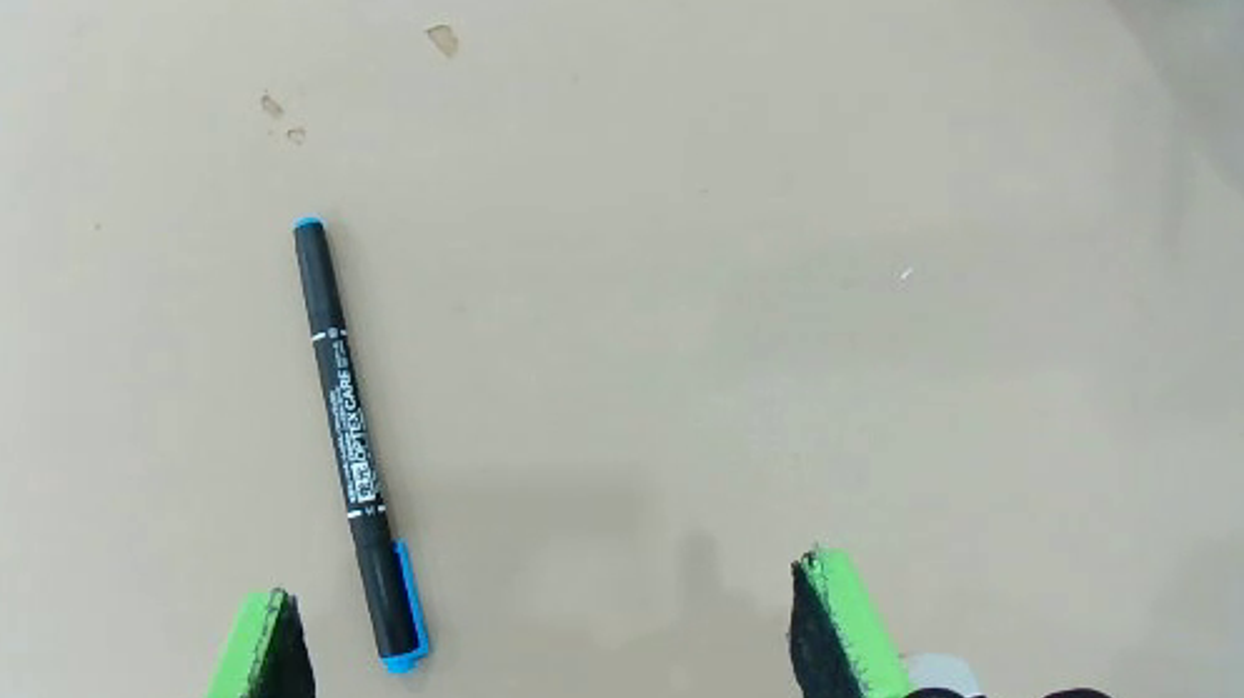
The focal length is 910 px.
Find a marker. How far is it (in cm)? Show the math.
Location: (384, 556)
Edges: (302, 218), (408, 669)
Apparent size = sqrt((408 - 302)**2 + (669 - 218)**2) = 463 px
Physical size ~ 13.2 cm
Distance = focal length * physical size / apparent size = 910 * 13.2 / 463 = 25.9 cm
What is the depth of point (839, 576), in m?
0.132
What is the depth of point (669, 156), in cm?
25.1
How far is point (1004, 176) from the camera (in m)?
0.234
